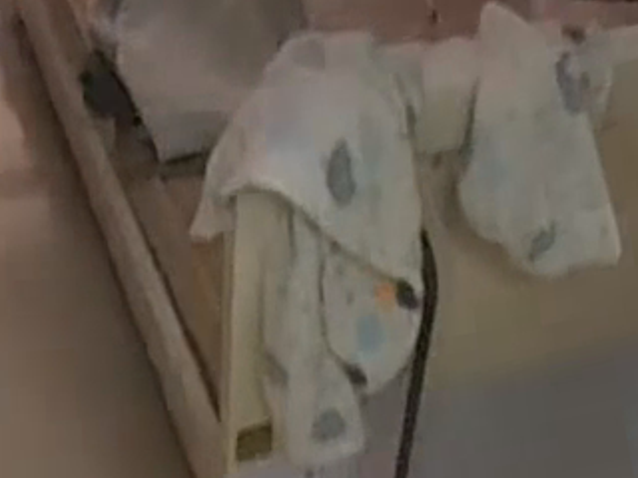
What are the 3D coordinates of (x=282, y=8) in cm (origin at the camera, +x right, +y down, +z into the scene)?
(-5.3, -32.9, 184.6)

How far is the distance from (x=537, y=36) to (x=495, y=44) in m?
0.047

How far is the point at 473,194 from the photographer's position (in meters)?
1.107

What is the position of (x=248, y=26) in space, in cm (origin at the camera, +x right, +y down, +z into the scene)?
(-10.0, -30.1, 183.5)

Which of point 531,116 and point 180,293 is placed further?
point 180,293

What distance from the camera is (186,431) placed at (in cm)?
181.3

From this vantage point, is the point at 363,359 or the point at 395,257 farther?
the point at 363,359

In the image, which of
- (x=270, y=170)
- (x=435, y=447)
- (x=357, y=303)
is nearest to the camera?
(x=270, y=170)

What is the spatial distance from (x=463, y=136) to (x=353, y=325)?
0.650 ft

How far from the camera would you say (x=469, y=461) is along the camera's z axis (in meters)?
1.739

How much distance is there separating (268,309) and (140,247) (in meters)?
0.730

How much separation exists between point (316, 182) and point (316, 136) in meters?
0.040

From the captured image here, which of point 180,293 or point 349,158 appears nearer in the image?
point 349,158

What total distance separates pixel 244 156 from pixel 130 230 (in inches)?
34.98

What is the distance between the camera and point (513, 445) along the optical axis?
174.0 cm

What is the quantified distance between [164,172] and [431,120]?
2.500 ft

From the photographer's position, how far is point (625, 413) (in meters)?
1.718

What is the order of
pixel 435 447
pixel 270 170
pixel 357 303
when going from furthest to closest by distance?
pixel 435 447
pixel 357 303
pixel 270 170

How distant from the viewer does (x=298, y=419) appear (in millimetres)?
1222

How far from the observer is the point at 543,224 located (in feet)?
3.608

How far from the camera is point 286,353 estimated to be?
118.1 centimetres

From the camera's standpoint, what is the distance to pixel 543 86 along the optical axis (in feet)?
3.446

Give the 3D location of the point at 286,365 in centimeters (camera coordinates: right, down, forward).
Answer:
(-3.0, 11.5, 118.7)
